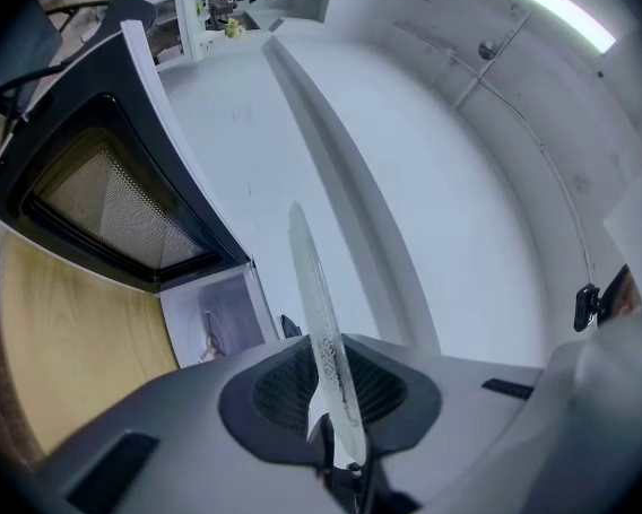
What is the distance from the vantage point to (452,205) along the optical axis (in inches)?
28.32

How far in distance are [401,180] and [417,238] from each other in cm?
28.4

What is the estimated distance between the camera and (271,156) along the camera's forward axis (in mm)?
800

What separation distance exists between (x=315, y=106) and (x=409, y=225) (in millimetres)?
1057

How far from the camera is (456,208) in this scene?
71.9 cm

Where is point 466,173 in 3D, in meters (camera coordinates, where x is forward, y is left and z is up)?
(0.834, -0.940, 0.542)

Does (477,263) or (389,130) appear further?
(389,130)

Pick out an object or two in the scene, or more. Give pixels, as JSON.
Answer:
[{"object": "wooden worktop", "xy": [64, 339]}, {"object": "microwave door", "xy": [110, 197]}]

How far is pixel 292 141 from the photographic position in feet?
2.766

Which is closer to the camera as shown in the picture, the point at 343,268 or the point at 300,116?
the point at 343,268

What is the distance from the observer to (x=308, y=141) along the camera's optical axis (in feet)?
2.815

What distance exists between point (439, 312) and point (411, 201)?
0.469 m

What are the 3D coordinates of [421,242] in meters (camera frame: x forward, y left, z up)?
(0.617, -0.397, 0.058)

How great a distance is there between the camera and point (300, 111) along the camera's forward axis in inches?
36.38

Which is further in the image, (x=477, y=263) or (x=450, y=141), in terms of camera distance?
(x=450, y=141)

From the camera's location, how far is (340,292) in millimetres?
686

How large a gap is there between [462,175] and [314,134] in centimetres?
95.0

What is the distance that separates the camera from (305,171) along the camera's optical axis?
0.804 metres
